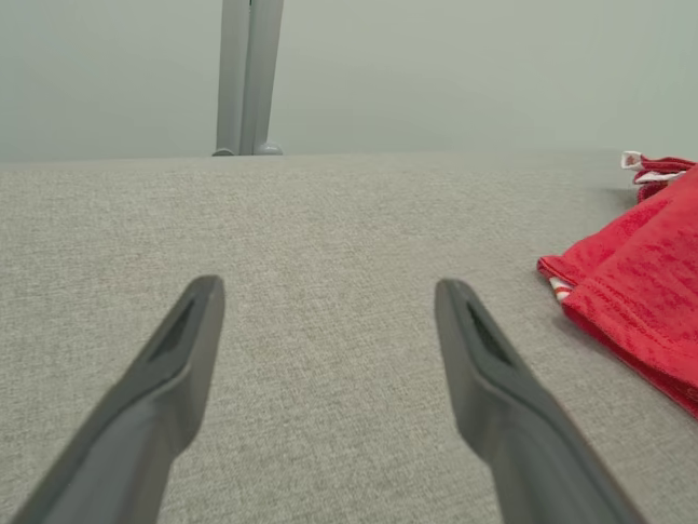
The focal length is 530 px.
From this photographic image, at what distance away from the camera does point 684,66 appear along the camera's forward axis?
0.97 metres

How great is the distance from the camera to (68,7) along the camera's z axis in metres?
0.52

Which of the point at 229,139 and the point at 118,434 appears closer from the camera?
the point at 118,434

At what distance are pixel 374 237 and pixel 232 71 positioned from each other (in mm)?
427

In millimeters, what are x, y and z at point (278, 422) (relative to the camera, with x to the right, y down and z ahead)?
(-25, 58, 188)

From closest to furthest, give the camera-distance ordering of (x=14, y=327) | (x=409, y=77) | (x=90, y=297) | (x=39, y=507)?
(x=39, y=507)
(x=14, y=327)
(x=90, y=297)
(x=409, y=77)

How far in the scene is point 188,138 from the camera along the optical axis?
65.8cm

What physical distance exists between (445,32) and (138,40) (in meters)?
0.41

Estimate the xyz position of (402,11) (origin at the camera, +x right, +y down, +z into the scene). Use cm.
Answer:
(7.0, -32.6, 69.2)

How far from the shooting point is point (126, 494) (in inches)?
2.52

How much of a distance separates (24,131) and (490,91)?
64.8 cm

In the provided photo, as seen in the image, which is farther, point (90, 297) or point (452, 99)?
point (452, 99)

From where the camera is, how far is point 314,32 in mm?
659

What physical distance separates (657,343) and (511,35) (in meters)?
0.65

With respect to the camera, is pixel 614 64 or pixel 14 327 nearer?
pixel 14 327

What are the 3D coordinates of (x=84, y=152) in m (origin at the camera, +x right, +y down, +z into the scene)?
(-0.316, -0.131, 0.605)

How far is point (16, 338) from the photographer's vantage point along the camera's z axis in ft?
0.63

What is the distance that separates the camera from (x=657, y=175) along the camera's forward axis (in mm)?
405

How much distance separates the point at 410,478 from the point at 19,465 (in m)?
0.13

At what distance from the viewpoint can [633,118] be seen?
3.270 feet

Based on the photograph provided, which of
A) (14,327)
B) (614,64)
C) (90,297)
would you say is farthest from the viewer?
(614,64)

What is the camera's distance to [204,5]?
579mm

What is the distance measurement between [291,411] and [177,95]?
53.3 cm
